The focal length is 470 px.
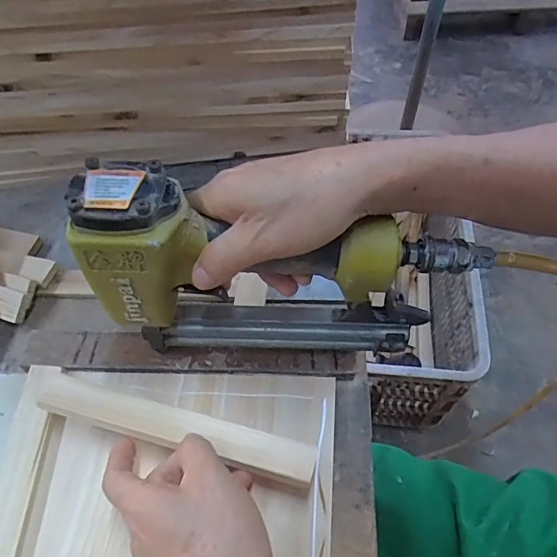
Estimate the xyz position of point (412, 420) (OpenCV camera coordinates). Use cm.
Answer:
(28.8, 30.5, 101.3)

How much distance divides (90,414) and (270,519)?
0.15 meters

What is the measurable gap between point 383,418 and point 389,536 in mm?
634

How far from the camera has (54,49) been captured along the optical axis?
1.325 feet

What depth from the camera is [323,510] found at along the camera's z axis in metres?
0.33

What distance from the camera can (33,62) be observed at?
0.42 meters

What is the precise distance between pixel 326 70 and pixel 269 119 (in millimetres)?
75

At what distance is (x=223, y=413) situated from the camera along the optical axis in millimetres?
372

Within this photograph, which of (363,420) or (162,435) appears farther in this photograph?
(363,420)

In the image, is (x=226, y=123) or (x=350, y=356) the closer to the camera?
(x=350, y=356)

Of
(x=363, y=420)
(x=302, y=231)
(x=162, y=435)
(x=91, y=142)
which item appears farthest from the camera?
(x=91, y=142)

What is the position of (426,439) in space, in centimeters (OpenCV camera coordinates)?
(31.7, 34.4, 100.7)

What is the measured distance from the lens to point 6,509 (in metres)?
0.33

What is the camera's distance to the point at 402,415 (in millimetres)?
1016

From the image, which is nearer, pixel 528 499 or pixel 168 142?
pixel 528 499

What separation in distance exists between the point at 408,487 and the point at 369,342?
16.4cm

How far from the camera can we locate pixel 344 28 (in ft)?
1.29

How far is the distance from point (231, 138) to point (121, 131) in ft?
0.37

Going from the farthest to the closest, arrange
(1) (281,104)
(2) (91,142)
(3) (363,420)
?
(2) (91,142) → (1) (281,104) → (3) (363,420)

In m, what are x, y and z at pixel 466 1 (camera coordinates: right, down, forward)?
(0.709, -1.042, 1.774)

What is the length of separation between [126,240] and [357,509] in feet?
0.81

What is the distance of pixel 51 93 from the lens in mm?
443

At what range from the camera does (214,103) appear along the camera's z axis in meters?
0.45
